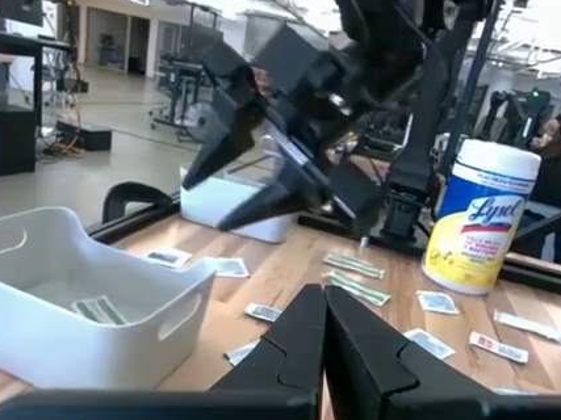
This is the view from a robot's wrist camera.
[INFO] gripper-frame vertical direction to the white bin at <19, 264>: Down
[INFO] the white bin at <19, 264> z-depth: 40 cm
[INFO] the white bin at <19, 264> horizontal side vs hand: Left
